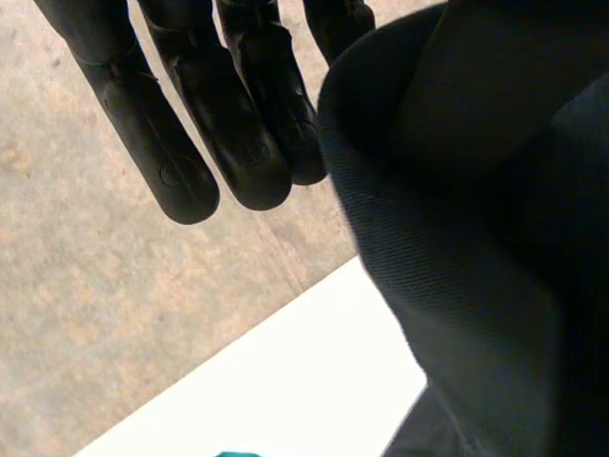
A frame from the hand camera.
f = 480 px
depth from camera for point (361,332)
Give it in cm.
~60.3 cm
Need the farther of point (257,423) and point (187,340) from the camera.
Point (187,340)
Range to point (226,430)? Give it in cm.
~56.5 cm
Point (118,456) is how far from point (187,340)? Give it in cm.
~18.2 cm
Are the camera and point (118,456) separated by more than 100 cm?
No
